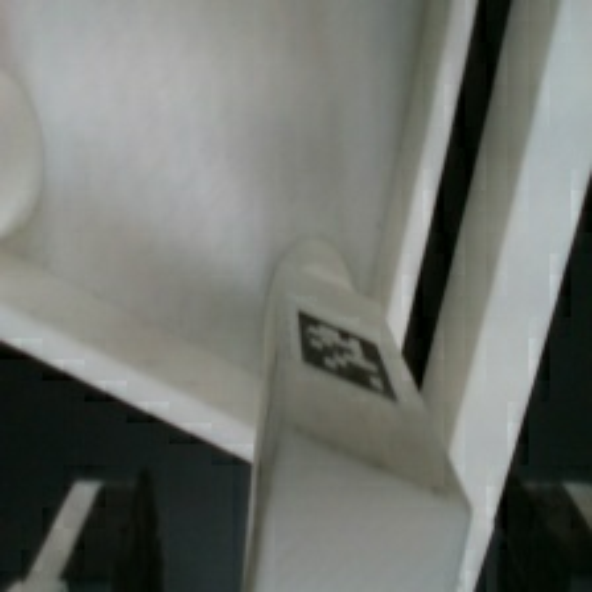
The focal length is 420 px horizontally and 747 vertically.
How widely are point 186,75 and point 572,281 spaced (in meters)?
0.146

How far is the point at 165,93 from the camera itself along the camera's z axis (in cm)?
14.3

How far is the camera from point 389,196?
147 millimetres

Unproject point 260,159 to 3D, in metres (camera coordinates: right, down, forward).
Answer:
(-0.014, -0.026, 0.146)

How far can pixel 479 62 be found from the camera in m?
0.143

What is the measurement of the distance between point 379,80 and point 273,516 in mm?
103

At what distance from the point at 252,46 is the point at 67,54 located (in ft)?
0.204

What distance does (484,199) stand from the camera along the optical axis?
137 millimetres

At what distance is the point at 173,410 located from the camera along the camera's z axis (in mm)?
132

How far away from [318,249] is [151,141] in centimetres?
6.1

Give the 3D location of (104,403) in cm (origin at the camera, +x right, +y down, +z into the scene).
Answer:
(-7.5, 2.4, 16.1)

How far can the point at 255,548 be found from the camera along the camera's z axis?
65 mm

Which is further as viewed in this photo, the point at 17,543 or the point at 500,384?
the point at 17,543

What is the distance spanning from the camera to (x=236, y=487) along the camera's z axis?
0.549ft

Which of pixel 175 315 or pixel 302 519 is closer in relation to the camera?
pixel 302 519

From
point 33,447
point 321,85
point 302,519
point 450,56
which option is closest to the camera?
point 302,519

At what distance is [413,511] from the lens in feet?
0.210

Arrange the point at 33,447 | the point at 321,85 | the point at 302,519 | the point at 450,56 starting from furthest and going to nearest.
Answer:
the point at 33,447, the point at 321,85, the point at 450,56, the point at 302,519

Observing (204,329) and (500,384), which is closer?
(500,384)

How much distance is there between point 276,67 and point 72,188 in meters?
0.075

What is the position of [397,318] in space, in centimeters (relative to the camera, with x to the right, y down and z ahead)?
(2.9, 0.5, 12.6)

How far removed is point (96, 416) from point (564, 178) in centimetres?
16.5

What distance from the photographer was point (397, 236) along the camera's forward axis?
13.1 centimetres
